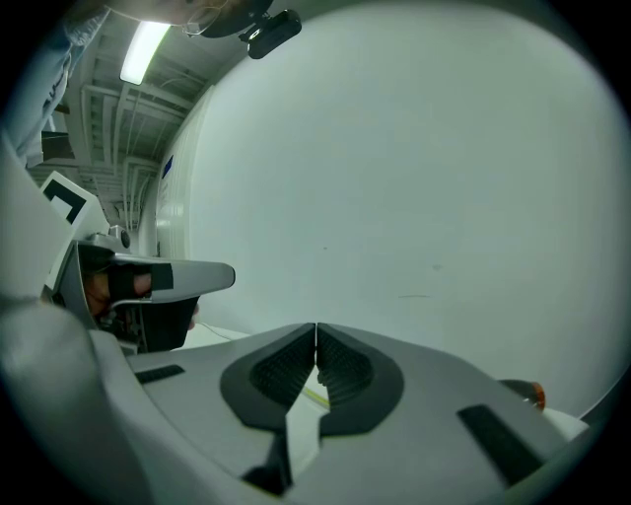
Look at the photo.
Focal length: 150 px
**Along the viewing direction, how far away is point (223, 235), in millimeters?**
386 mm

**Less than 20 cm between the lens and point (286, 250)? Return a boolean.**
false

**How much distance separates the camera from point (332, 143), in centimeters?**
23.5 cm

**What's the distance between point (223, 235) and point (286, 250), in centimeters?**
22.7 cm

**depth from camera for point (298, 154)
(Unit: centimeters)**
26.8 cm

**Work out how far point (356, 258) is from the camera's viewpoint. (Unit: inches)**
9.5 in

